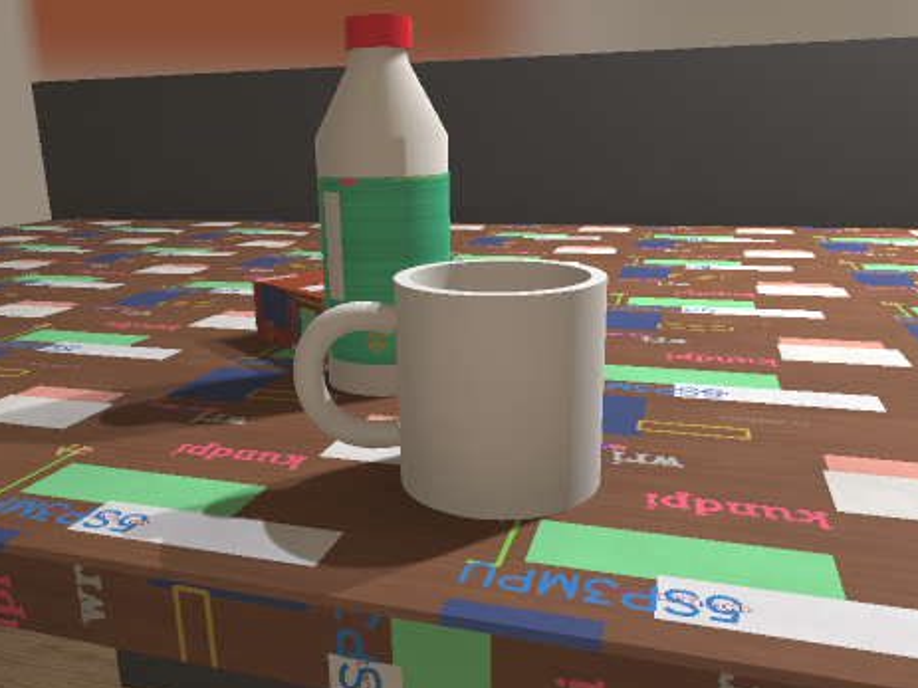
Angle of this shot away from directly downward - 75°
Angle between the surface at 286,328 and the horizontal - 90°
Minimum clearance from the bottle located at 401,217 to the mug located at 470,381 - 6 cm
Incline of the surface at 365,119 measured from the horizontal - 62°
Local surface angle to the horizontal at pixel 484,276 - 90°
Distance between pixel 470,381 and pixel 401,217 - 13 cm
